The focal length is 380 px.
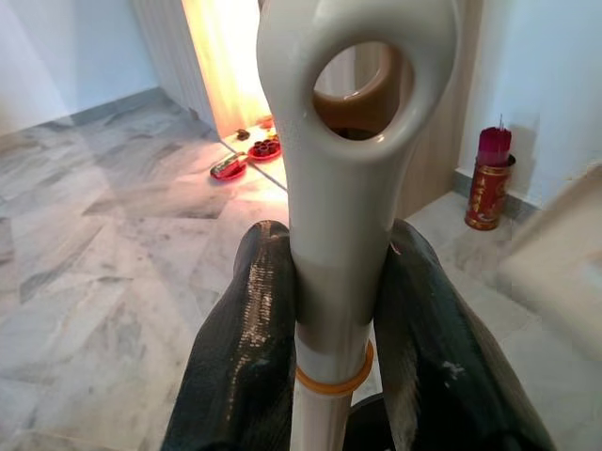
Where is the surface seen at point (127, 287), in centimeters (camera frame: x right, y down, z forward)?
(-55.8, 18.9, 116.3)

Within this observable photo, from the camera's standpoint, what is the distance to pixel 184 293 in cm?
111.4

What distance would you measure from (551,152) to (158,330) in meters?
1.176

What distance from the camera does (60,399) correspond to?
0.903 m

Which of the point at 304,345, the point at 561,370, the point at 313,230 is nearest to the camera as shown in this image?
the point at 313,230

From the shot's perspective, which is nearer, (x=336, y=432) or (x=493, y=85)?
(x=336, y=432)

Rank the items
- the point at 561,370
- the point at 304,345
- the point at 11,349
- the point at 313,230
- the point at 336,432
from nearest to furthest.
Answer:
the point at 313,230 < the point at 304,345 < the point at 336,432 < the point at 561,370 < the point at 11,349

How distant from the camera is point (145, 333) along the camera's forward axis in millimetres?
1022

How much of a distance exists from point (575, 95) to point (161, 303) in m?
1.219

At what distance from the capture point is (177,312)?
106.5cm

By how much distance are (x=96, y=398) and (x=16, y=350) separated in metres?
0.328

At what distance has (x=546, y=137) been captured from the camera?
1.019 m

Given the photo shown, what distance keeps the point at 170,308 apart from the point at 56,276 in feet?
1.561

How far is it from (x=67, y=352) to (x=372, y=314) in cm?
116.7

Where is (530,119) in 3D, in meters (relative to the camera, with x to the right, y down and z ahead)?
(0.611, -0.292, 1.030)

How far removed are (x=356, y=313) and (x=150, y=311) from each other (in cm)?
111.9

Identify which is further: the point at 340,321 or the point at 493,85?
the point at 493,85

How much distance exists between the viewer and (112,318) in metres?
1.075

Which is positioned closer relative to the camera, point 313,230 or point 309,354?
point 313,230

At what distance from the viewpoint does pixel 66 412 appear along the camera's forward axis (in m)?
0.879

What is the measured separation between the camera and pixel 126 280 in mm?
1189

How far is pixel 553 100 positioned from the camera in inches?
37.75

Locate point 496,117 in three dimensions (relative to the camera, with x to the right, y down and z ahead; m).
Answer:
(0.556, -0.320, 1.111)
